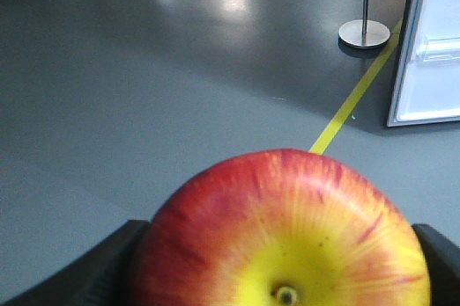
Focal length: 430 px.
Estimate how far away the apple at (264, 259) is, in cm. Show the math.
Physical size ≈ 6.6 cm
Edge pixels: (133, 259), (424, 259)
Apparent size = 424 - 133 = 291 px
Depth = focal length * physical size / apparent size = 430 * 6.6 / 291 = 9.8 cm
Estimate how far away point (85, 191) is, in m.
1.643
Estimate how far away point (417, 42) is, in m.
1.454
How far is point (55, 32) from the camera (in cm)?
251.1
